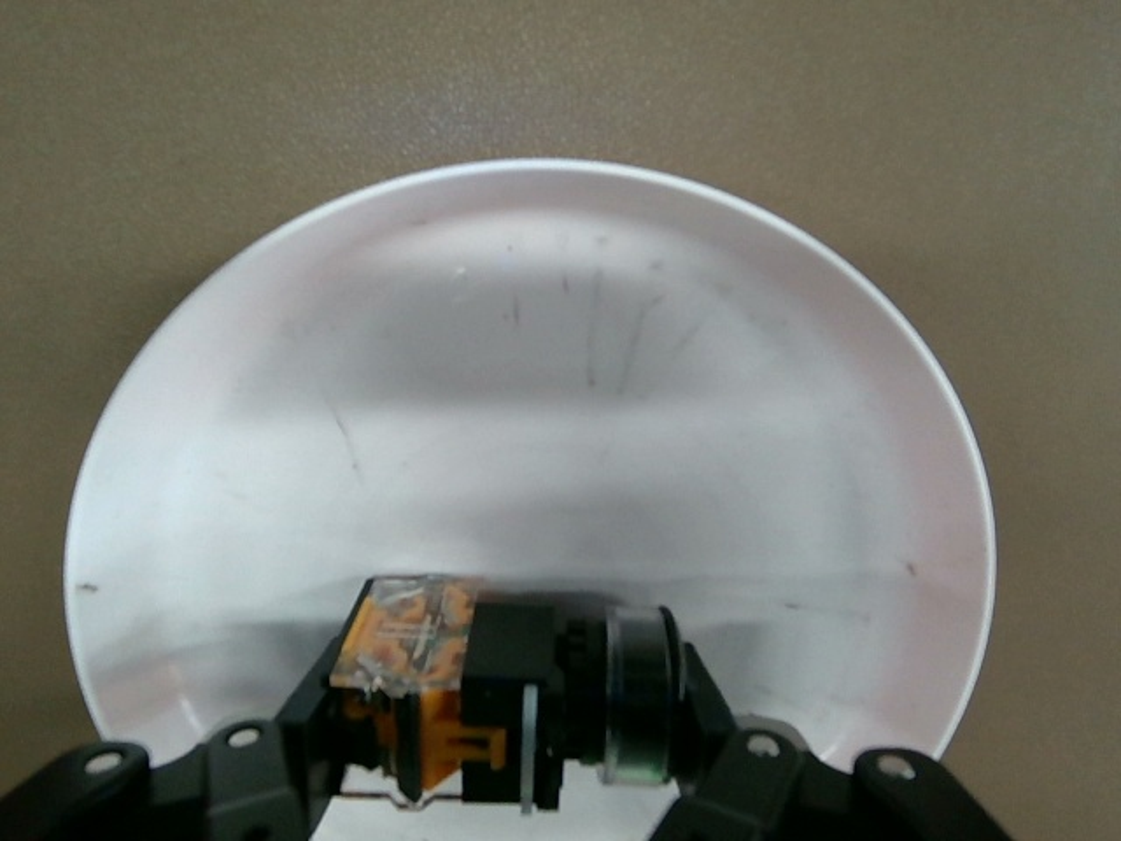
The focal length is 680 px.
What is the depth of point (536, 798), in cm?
12.4
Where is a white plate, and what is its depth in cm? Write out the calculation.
Location: (535, 372)
Edges: (87, 460), (980, 464)
Apparent size = sqrt((980 - 87)^2 + (464 - 460)^2) = 893 px
Actual size ≈ 16.8 cm
Depth = focal length * actual size / apparent size = 680 * 16.8 / 893 = 12.8 cm
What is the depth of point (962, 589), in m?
0.142
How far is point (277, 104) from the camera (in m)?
0.125
